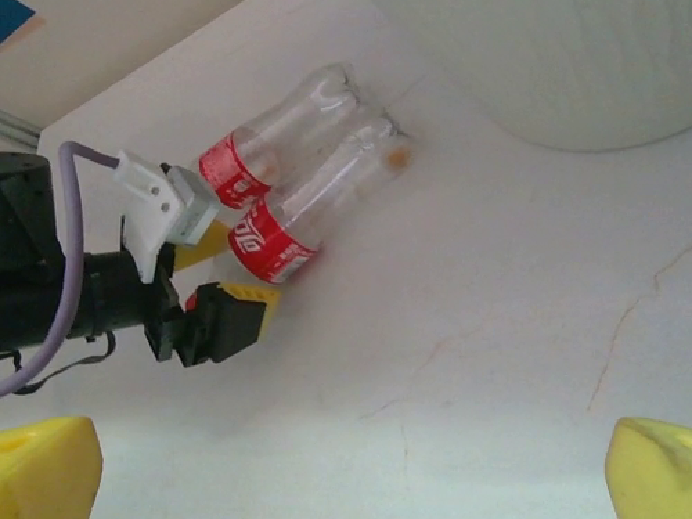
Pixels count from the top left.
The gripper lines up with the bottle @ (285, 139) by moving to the left.
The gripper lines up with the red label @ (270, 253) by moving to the left.
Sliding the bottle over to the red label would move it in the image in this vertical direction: down.
